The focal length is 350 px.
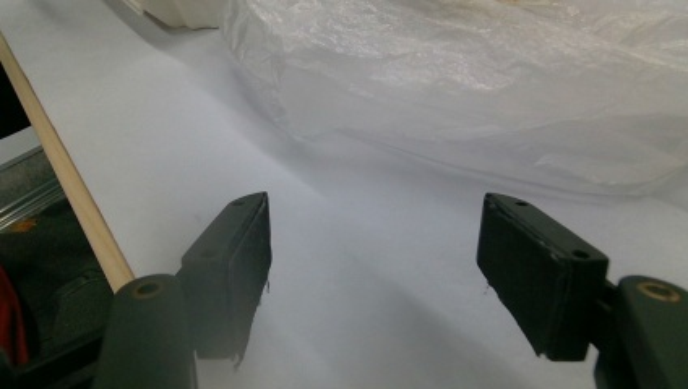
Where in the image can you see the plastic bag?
[487, 80]

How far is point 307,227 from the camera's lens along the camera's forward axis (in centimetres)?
16.7

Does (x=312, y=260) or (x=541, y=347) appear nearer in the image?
(x=541, y=347)

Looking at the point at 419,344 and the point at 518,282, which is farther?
the point at 419,344

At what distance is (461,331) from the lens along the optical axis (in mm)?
132

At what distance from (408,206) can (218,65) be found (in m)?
0.188

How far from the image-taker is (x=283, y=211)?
0.573 ft

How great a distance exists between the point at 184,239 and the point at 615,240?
0.636 feet

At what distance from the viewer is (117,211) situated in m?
0.186

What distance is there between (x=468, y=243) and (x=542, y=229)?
3.07 inches

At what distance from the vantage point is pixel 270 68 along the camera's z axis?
0.167m

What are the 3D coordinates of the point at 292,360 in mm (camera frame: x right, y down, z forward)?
(-19, 62, 131)

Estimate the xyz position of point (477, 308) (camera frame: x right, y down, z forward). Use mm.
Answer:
(52, 45, 136)

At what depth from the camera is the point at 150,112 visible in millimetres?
237

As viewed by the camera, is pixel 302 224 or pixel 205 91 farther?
pixel 205 91

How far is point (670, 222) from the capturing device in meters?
0.151

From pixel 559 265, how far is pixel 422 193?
4.18 inches

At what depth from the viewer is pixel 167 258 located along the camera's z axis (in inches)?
6.48
